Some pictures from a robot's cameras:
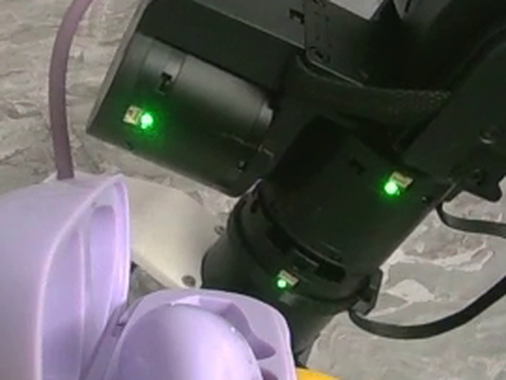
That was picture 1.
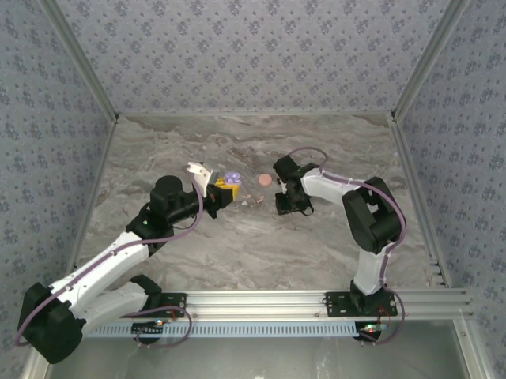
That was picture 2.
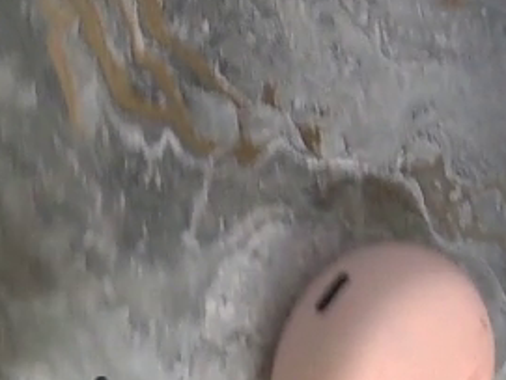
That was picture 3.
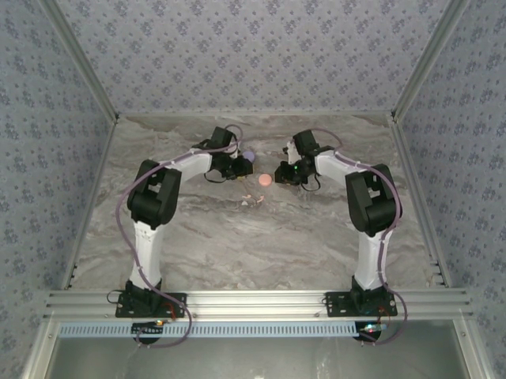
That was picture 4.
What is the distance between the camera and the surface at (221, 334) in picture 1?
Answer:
Close to 67 mm.
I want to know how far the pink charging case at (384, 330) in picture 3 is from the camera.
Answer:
Close to 126 mm.
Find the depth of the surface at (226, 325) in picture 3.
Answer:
Close to 128 mm.
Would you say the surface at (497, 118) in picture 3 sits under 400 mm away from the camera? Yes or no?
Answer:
Yes
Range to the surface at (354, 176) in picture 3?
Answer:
143 mm or so.
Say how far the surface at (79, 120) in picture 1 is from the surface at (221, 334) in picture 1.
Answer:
roughly 483 mm
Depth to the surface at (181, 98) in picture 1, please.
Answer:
Approximately 232 mm.
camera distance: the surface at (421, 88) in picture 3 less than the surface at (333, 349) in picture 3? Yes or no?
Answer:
No
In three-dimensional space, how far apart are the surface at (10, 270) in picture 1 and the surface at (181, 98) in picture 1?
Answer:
Somewhere around 176 mm.
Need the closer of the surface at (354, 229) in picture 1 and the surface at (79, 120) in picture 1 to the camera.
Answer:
The surface at (354, 229) in picture 1 is closer to the camera.
